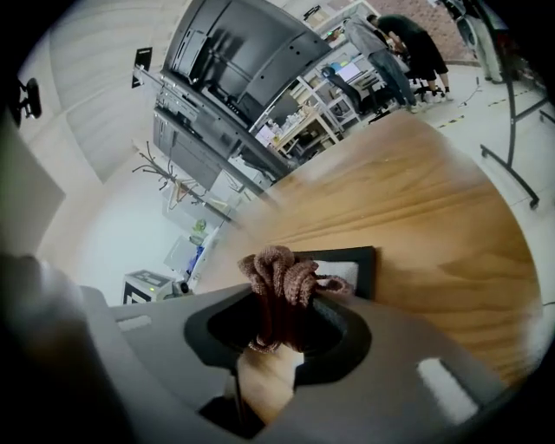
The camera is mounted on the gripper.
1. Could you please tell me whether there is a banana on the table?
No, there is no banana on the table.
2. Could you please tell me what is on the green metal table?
The table is brown wood, not green metal.
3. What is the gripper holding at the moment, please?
A bunched brown cloth.
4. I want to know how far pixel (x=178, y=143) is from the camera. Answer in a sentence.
I'd say 688 mm.
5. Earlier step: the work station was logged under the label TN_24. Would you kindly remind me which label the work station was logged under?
The work station was logged under the label TN_24.
